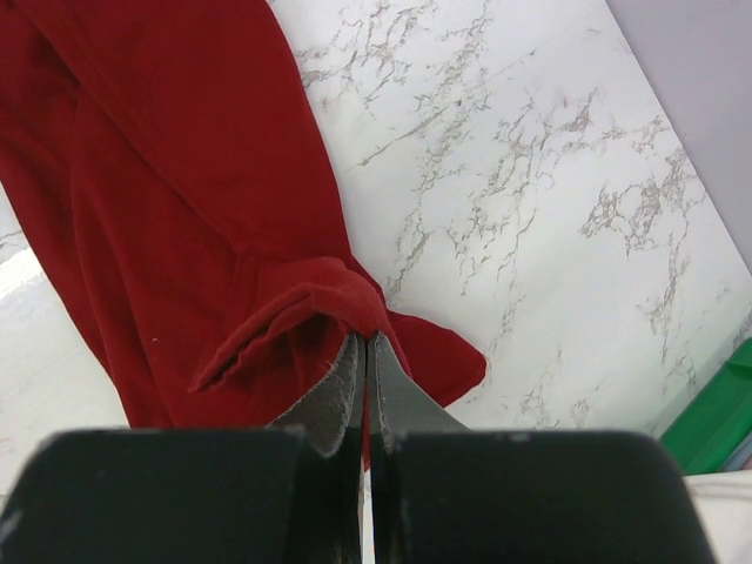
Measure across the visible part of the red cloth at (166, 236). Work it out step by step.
Real size ≈ 19.8 cm
Endpoints: (63, 300), (321, 142)
Apparent size = √((321 − 63)² + (300 − 142)²) = 303 px
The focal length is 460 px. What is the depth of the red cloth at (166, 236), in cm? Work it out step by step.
Distance = focal length × real size ÷ apparent size = 460 × 19.8 ÷ 303 = 30.1 cm
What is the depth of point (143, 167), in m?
0.295
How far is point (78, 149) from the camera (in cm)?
27.9
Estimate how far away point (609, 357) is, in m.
0.399
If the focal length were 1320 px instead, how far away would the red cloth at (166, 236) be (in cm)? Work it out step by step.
Distance = focal length × real size ÷ apparent size = 1320 × 19.8 ÷ 303 = 86.3 cm
